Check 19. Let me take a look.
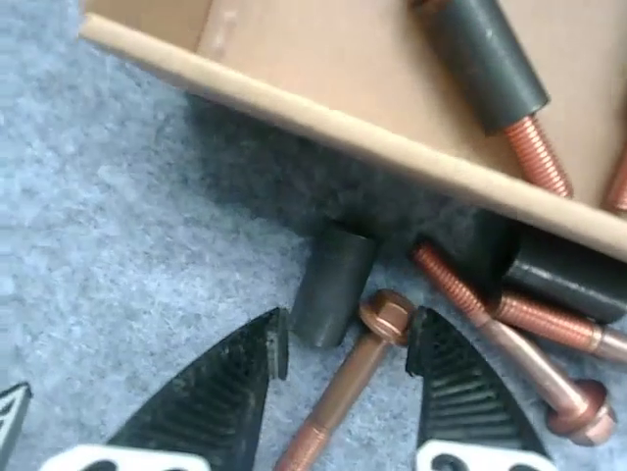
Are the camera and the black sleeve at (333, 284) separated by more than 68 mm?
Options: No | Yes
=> Yes
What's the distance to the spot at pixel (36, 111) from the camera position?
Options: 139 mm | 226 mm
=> 139 mm
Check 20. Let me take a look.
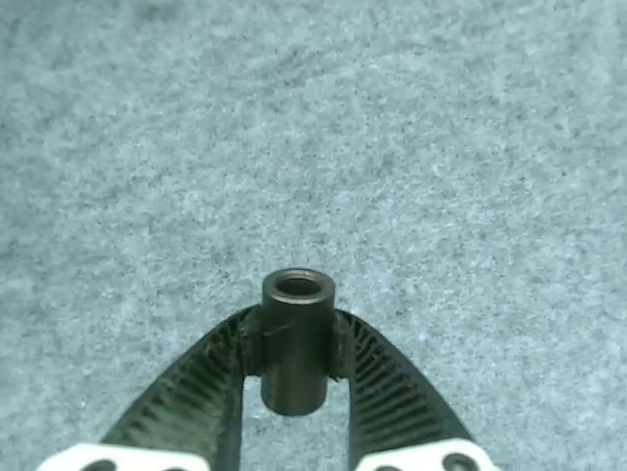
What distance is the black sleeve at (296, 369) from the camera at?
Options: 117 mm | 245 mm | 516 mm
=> 117 mm
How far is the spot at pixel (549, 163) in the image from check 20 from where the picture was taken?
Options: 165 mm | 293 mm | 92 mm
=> 165 mm
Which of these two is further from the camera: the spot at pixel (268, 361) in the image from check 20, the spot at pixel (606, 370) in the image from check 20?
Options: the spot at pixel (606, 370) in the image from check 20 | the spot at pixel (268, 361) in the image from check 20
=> the spot at pixel (606, 370) in the image from check 20
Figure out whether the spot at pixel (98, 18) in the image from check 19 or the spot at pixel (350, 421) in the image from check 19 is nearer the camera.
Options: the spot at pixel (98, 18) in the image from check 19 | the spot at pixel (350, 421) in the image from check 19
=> the spot at pixel (98, 18) in the image from check 19
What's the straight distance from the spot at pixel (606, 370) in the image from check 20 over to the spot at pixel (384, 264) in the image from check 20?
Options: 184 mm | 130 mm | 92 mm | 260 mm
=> 92 mm
